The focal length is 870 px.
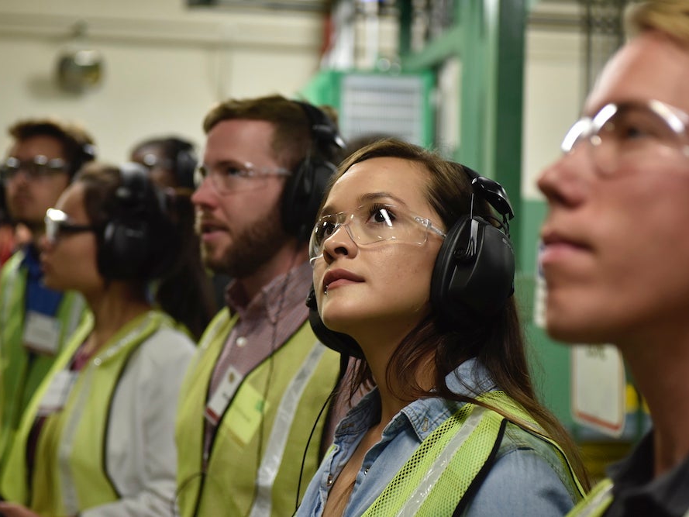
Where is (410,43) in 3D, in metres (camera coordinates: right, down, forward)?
(0.37, -1.22, 4.96)

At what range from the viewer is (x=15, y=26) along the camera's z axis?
27.8ft

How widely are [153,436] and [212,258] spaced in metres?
0.50

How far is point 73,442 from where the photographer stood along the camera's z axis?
2.22m

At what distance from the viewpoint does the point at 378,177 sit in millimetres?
1391

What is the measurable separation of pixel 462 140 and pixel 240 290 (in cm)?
161

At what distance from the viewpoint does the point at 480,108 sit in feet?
10.6

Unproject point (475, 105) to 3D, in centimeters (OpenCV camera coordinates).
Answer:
(49, -57, 327)

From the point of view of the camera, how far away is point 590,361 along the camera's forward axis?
2.79 meters

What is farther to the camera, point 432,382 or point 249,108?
point 249,108

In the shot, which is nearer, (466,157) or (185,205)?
(185,205)

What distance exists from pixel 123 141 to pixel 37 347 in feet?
19.2

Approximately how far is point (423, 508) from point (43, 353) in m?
2.28

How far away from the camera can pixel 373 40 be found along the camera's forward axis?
5.97 meters

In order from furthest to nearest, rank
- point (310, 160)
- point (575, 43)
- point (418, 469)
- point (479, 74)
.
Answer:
point (575, 43), point (479, 74), point (310, 160), point (418, 469)

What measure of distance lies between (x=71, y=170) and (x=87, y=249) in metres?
0.98

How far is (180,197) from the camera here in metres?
2.73

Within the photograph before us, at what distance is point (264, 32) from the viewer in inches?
350

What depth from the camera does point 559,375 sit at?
3654mm

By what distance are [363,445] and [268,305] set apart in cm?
65

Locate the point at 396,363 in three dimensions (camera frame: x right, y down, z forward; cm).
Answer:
(8, 16, 134)

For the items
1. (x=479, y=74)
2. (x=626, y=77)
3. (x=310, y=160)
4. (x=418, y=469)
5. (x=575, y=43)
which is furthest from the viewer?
(x=575, y=43)

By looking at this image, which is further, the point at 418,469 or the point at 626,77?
the point at 418,469
